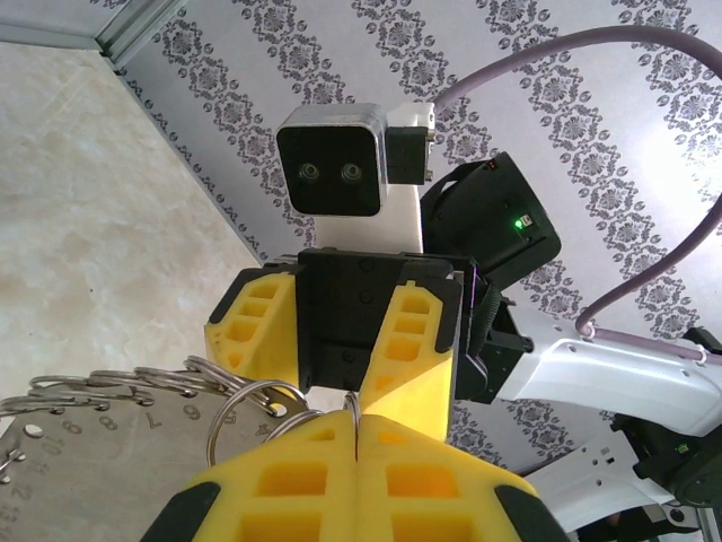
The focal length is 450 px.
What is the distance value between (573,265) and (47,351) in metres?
0.68

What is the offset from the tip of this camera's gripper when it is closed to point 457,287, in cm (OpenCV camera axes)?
(3.9, -2.9, 7.8)

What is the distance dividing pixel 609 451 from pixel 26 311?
52.2 cm

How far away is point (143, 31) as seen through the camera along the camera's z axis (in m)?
0.64

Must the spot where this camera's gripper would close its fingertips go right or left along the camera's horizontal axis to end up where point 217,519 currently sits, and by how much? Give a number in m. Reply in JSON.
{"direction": "left", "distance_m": 0.018}

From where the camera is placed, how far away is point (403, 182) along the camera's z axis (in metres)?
0.19

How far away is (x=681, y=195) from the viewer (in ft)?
2.06

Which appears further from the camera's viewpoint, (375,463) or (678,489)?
(678,489)

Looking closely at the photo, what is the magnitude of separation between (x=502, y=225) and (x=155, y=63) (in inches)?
25.32

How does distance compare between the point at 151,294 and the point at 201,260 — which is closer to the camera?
the point at 151,294

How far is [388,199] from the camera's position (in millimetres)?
195

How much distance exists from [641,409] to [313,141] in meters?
0.33

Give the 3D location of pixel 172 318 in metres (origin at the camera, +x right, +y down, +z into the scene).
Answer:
(-0.191, 0.046, 0.465)

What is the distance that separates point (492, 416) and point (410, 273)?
0.73 metres

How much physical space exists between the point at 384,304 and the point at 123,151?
469 mm

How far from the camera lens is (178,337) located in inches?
18.15

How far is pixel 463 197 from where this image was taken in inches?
10.17

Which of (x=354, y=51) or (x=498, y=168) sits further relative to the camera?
(x=354, y=51)

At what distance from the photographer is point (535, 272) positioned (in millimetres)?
704

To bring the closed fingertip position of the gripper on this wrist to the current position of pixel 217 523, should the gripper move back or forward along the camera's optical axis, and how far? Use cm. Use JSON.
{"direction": "back", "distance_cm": 3.8}

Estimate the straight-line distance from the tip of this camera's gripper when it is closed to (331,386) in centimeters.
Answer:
12.9

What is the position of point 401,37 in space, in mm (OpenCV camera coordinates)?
(65, -326, 607)

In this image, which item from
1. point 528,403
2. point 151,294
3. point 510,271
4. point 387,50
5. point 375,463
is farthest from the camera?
point 528,403

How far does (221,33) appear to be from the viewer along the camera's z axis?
64.1 cm

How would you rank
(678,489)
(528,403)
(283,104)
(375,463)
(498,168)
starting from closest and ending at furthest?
(375,463), (498,168), (678,489), (283,104), (528,403)

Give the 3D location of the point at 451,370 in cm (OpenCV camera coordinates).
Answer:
(3.2, 3.2, 14.6)

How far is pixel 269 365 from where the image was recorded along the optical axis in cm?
16.3
